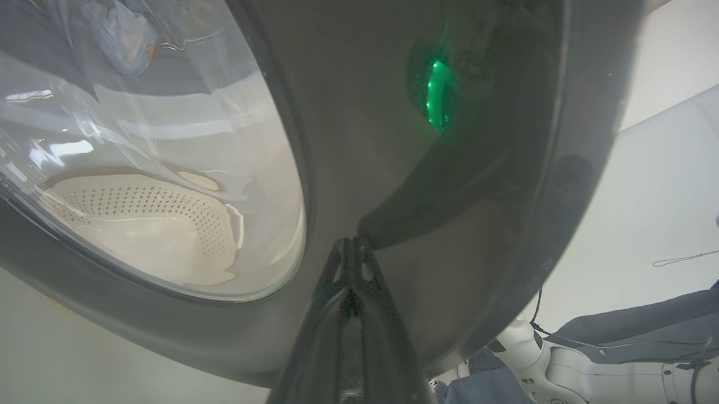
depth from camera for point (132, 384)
45.1 cm
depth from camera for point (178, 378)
49.7 cm
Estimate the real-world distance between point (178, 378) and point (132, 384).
7.3 cm
